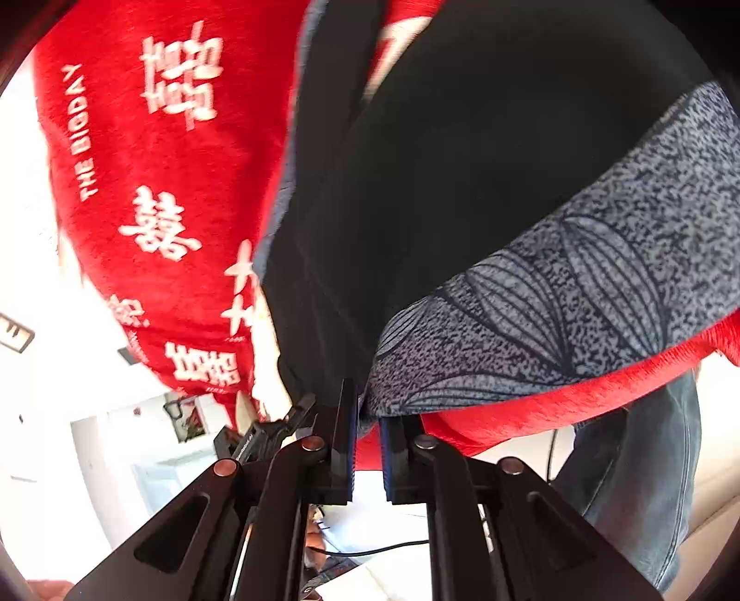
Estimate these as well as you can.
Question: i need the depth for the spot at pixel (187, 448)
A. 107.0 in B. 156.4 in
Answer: A

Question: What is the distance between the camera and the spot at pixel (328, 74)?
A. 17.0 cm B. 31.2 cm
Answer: A

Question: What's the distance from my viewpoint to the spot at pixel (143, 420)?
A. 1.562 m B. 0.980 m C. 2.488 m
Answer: C

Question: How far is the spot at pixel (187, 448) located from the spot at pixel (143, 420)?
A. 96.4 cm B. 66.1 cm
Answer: B

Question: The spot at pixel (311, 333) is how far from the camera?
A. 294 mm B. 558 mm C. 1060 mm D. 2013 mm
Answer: A

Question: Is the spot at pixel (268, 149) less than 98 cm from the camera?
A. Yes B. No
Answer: A

